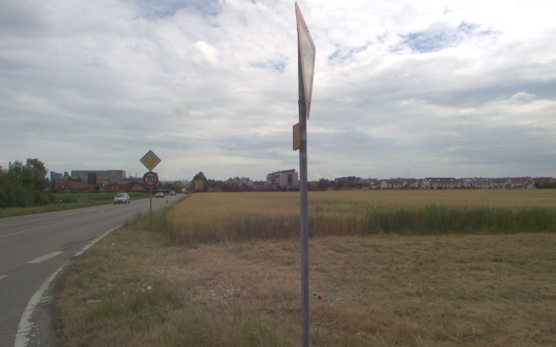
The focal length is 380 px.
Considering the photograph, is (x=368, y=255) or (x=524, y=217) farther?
(x=524, y=217)

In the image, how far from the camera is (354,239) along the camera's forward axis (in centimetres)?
1169

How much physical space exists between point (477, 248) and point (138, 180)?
12055 millimetres

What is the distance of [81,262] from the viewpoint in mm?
7706

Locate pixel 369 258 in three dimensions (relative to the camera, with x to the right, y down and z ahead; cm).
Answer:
(209, 187, 861)

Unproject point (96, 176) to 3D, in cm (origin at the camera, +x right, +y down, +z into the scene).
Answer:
(-2609, 41, 5432)

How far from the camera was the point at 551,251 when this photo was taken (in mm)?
10068

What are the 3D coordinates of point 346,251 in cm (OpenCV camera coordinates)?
(180, 198, 990)

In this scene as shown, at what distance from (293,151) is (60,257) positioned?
7933 millimetres

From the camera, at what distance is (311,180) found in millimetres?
3168

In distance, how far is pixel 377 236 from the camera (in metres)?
12.5

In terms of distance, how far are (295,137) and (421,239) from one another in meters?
10.5

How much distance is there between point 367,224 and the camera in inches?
524

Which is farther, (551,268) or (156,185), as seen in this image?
(156,185)

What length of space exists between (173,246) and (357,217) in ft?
20.3

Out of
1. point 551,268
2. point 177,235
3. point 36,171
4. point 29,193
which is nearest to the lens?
point 551,268

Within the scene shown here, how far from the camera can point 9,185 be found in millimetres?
43391

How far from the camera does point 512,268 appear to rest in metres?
7.80

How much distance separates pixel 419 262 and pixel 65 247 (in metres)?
9.27

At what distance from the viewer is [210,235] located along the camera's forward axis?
39.4 ft

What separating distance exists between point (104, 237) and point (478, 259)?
34.5 ft

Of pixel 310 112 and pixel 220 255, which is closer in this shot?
pixel 310 112

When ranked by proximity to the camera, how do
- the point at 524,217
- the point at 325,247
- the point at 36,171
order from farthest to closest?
1. the point at 36,171
2. the point at 524,217
3. the point at 325,247
